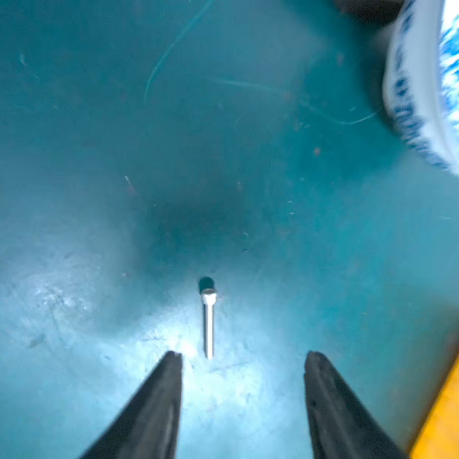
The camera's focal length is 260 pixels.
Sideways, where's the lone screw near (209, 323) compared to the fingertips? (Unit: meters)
left: 0.019 meters
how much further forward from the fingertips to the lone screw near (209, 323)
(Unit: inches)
~1.4 inches
